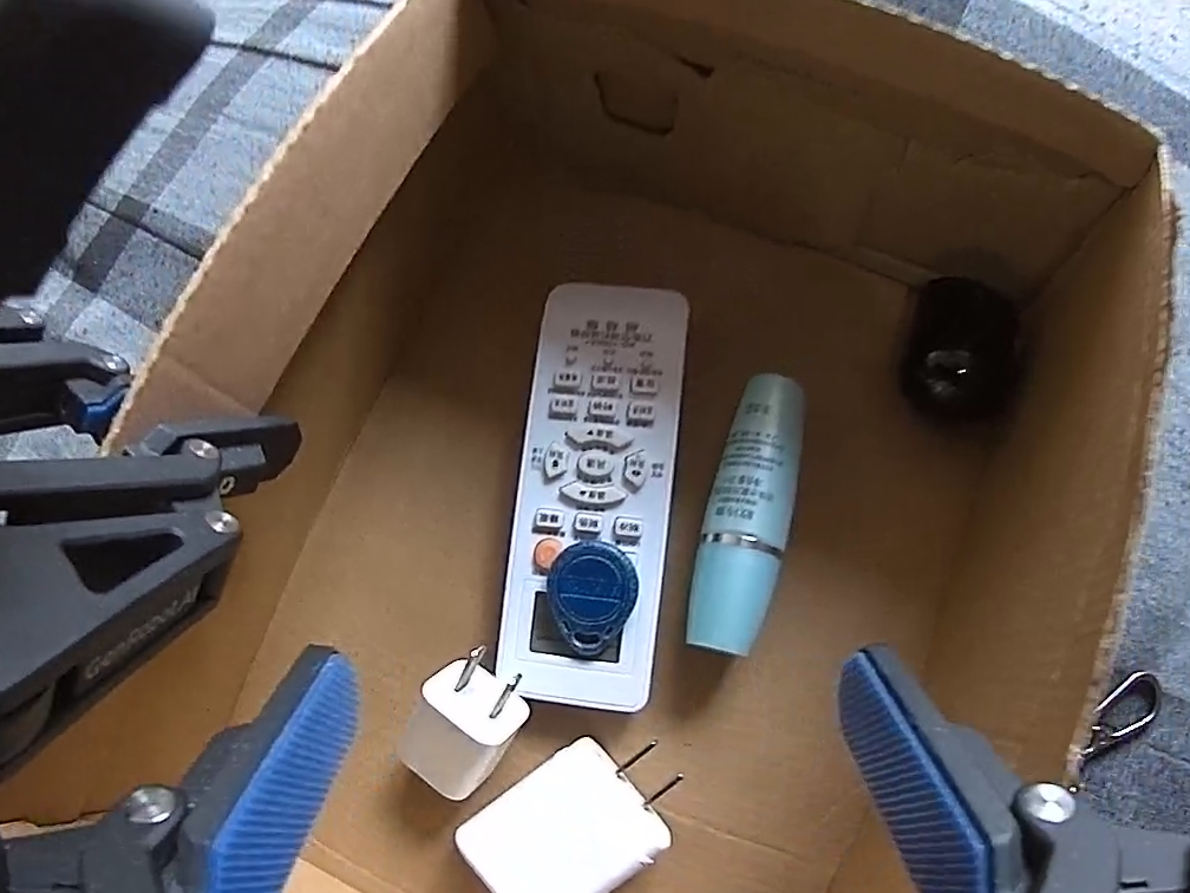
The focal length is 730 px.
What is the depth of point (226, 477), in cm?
15.3
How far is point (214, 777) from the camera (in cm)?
7.5
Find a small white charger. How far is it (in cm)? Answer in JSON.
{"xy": [573, 829], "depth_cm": 18.7}
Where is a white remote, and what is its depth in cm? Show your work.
Position in the image: (606, 382)
Opposite edges: (569, 702), (617, 287)
Span in pixels = √((617 − 569)² + (702 − 287)²) = 418 px
Physical span ≈ 13.1 cm
Depth = focal length × physical span ÷ span in pixels = 730 × 13.1 ÷ 418 = 22.9 cm
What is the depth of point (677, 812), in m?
0.208
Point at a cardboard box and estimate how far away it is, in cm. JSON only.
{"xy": [764, 148], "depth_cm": 22.1}
